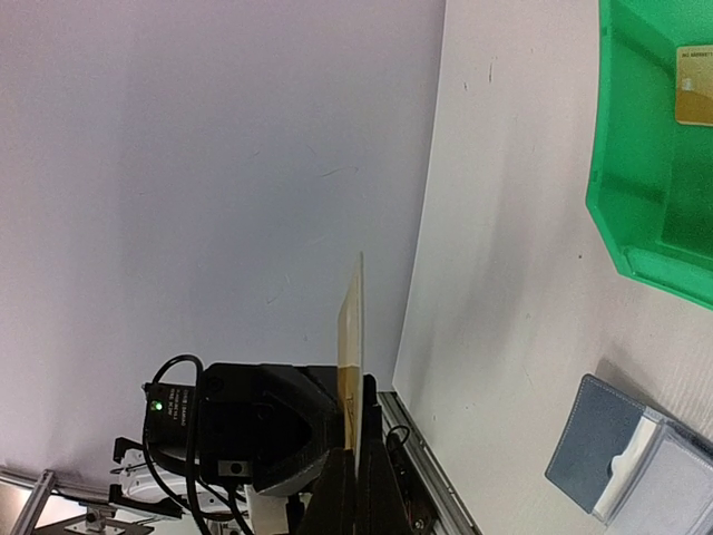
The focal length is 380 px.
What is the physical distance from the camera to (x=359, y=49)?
526mm

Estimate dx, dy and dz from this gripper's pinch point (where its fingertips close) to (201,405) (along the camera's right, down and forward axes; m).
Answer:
(-0.075, 0.018, 0.084)

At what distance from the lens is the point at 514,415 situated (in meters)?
0.344

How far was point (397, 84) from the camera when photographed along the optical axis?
553 mm

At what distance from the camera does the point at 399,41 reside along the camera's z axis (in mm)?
534

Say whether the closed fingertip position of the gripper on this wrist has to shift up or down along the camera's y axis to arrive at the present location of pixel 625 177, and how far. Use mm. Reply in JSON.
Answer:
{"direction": "up", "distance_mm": 105}

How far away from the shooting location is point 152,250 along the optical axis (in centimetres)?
53.6

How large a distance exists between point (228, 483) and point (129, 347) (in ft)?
1.634

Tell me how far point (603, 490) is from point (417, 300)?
42.0cm

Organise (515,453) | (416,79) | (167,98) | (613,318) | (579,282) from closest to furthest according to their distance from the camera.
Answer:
(613,318)
(579,282)
(515,453)
(167,98)
(416,79)

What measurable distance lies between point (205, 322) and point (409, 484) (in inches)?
16.07

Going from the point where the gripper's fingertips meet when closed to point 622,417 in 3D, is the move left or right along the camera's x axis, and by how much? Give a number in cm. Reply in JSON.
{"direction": "right", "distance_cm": 19.4}

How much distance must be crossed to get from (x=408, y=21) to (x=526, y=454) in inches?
24.47

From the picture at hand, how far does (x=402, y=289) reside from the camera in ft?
2.110

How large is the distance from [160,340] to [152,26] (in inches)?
19.73

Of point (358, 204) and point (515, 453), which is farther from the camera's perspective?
point (358, 204)

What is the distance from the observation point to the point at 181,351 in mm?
588

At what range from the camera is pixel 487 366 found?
0.404 meters

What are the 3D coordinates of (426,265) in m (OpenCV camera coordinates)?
(0.118, -0.004, 0.578)

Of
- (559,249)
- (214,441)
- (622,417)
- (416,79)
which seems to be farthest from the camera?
(416,79)

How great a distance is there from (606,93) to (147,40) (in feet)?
1.912

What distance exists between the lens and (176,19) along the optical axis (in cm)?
45.2

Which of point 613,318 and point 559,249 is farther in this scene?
point 559,249

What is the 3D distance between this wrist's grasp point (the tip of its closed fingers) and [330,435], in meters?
0.027

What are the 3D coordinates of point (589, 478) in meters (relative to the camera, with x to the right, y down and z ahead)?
(0.187, 0.163, 0.225)

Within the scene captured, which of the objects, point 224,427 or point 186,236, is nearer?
point 224,427

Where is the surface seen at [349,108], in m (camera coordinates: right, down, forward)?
(0.001, -0.242, 0.548)
